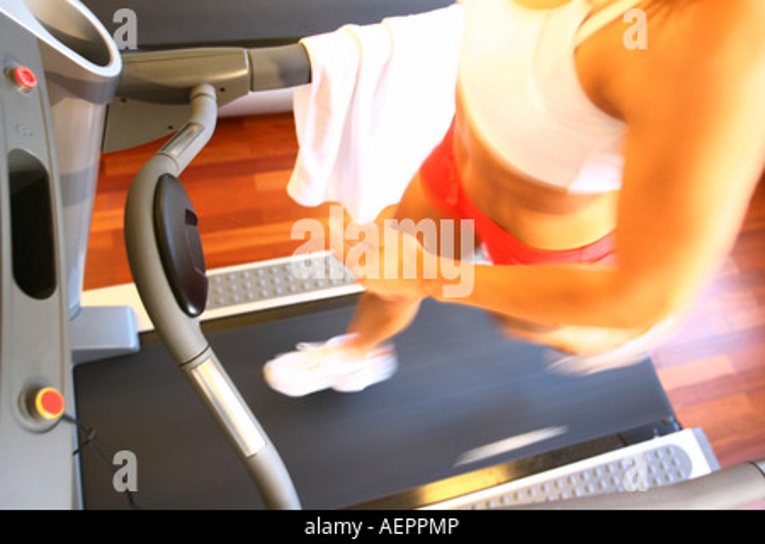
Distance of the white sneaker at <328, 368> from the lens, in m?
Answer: Roughly 1.39 m from the viewpoint.
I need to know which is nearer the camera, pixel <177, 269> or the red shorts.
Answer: Pixel <177, 269> sits closer.
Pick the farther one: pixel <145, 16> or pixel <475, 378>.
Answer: Pixel <475, 378> is more distant.
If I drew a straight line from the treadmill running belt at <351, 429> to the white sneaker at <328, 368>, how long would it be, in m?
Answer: It comes to 0.12 m.
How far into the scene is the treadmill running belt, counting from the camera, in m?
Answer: It's about 1.39 m away.
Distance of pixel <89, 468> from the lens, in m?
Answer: 1.27 m, roughly.
